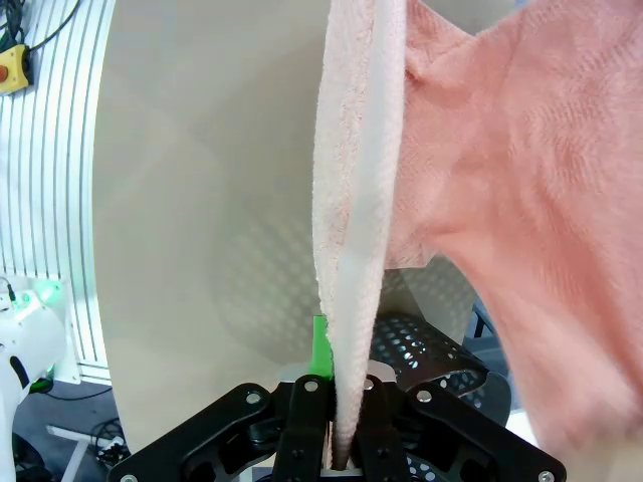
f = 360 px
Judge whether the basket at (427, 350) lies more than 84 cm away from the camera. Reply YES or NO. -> NO
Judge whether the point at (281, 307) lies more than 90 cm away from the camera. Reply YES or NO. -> NO
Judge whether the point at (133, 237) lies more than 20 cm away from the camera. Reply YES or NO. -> YES
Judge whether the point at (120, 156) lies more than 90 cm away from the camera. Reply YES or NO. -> NO
